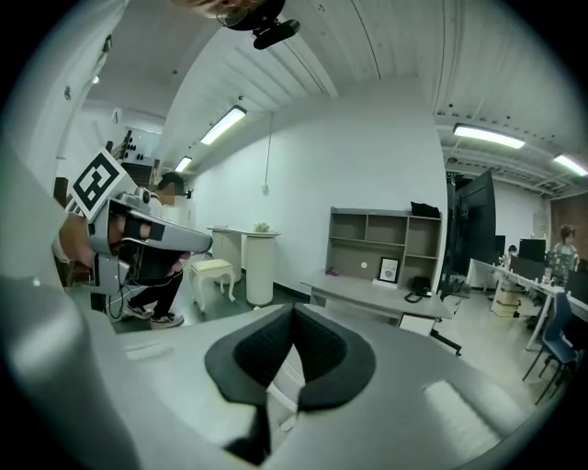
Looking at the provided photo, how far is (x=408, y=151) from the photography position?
87.7 cm

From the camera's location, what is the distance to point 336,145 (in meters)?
1.241

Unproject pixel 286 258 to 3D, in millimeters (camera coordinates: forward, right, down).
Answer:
(1628, -89, 275)

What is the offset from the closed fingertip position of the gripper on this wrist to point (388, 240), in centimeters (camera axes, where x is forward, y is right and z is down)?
(91.4, 78.8, -1.3)

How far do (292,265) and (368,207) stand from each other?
1.009 meters

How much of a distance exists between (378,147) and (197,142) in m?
3.529

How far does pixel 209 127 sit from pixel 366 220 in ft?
10.111

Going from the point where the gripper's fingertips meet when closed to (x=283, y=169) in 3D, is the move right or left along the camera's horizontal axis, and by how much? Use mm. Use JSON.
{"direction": "left", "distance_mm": 121}

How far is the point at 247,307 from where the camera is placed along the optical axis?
1272 millimetres

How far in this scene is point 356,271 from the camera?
1174 mm

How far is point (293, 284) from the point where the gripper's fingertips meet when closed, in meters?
1.560

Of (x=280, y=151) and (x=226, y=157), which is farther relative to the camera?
(x=226, y=157)

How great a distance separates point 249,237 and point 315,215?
693mm

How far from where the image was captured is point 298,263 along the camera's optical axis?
1.536m

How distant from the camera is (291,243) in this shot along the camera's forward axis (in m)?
1.582

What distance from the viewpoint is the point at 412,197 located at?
901 millimetres

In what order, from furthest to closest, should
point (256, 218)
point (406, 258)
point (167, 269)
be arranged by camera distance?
point (256, 218)
point (406, 258)
point (167, 269)

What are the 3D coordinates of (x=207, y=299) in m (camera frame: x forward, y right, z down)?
(1.297, -0.944, 0.706)

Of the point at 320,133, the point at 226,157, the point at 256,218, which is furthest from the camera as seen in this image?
the point at 226,157

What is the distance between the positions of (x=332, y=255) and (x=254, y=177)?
158.7cm

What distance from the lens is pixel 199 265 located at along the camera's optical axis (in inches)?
44.90

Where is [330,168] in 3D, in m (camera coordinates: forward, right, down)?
(1.296, 0.368, -0.673)

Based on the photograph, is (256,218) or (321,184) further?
(256,218)

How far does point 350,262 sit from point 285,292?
2.935 ft

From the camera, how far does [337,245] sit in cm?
127.1

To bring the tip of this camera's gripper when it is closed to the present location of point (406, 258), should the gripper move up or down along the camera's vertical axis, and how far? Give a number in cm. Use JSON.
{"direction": "down", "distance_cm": 13.4}
